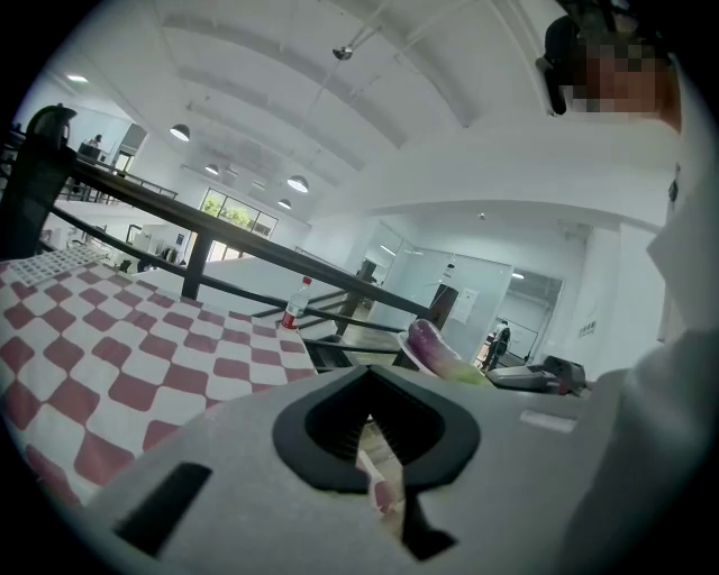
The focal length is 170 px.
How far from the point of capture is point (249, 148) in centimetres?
366.8

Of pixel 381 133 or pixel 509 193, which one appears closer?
pixel 509 193

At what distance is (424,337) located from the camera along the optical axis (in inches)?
8.21

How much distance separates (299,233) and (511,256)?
663.0 centimetres

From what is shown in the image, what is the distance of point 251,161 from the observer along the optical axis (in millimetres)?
4184

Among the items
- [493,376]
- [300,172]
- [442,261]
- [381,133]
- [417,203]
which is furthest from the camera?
[300,172]

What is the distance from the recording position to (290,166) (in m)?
4.374

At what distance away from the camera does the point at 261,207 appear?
557.5 cm

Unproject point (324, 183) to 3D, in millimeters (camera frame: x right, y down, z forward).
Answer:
(-1318, -3383, 5011)

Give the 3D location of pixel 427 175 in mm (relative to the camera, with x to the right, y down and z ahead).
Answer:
(918, -1620, 2145)

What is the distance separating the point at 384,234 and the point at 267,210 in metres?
4.725

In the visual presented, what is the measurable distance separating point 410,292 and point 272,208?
587.6 centimetres

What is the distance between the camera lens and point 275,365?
1.412 feet

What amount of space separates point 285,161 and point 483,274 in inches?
238.31

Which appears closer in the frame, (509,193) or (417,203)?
(509,193)

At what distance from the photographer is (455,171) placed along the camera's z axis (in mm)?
1785

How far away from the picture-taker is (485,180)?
1.438m

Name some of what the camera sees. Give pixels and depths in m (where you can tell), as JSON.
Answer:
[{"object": "eggplant", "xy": [433, 343], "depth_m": 0.195}, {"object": "table", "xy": [112, 359]}]
